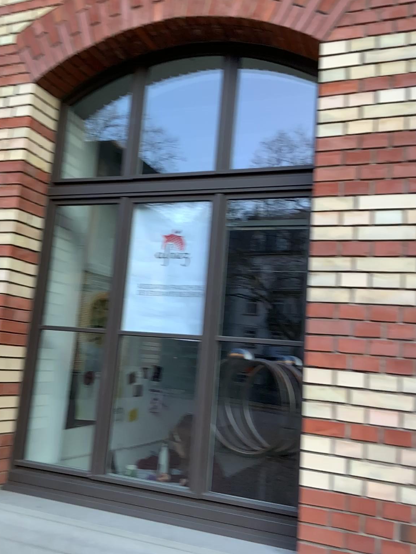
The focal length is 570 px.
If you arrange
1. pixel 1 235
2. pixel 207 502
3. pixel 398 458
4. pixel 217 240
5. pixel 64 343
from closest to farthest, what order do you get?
1. pixel 398 458
2. pixel 207 502
3. pixel 217 240
4. pixel 1 235
5. pixel 64 343

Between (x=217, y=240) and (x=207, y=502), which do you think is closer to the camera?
(x=207, y=502)

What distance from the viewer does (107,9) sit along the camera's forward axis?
10.6 ft

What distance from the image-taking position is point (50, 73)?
340 cm

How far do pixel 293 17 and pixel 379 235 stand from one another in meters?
1.21

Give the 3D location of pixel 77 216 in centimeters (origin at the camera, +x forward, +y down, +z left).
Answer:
(418, -45, 96)

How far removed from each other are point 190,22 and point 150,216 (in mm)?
1079

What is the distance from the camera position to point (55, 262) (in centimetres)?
382

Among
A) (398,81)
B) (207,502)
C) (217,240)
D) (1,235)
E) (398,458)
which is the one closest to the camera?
(398,458)

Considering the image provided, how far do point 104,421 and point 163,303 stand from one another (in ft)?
2.33

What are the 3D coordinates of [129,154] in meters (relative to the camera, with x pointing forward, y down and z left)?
(3.90, -0.84, 0.54)

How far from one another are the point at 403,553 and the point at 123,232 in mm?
2083

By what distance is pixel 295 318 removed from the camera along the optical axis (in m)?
2.58

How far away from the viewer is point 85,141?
4562mm

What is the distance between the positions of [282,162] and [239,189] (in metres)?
1.56

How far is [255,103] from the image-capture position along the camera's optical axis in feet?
14.4

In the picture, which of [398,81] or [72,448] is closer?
[398,81]

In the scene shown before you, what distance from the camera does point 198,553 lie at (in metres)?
2.52

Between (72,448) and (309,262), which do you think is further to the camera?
(72,448)

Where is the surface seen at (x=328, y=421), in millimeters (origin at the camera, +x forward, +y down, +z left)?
(2456, 610, -509)

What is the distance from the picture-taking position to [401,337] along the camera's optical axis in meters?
2.40

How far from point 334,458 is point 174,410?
2.09 meters

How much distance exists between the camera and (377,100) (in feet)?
8.53
